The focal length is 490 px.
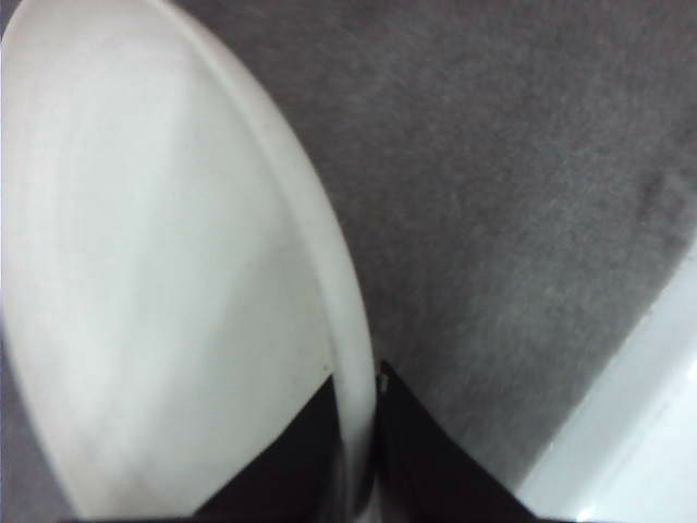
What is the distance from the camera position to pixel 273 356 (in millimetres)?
147

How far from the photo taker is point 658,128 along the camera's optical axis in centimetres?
14.5

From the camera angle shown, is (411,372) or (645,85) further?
(411,372)

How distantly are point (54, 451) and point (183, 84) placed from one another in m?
0.176

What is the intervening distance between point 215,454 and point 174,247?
7.3 centimetres

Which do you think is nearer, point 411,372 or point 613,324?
point 613,324

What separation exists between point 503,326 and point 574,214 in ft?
0.137

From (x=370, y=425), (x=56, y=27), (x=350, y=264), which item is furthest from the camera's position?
(x=56, y=27)

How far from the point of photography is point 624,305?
15.1cm

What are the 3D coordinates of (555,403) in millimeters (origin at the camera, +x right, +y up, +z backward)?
(62, -46, -160)

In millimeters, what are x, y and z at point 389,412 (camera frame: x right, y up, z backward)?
(5, -31, -100)

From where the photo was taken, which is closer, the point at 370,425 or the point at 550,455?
the point at 370,425

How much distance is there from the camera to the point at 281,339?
0.470 feet

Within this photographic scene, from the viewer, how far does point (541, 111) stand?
6.08 inches

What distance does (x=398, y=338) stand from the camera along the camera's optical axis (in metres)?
0.172

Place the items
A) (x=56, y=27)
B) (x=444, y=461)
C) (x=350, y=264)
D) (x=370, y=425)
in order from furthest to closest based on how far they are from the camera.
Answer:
(x=56, y=27)
(x=350, y=264)
(x=370, y=425)
(x=444, y=461)

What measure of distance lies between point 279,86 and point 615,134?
0.113m

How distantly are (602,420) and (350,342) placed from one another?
0.315 feet

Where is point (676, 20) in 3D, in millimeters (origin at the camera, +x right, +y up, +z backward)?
(90, 69, -141)

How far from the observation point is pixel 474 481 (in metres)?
0.077

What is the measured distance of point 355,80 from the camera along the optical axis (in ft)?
0.559

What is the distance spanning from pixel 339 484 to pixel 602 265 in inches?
4.20

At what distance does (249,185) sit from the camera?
13.6 cm
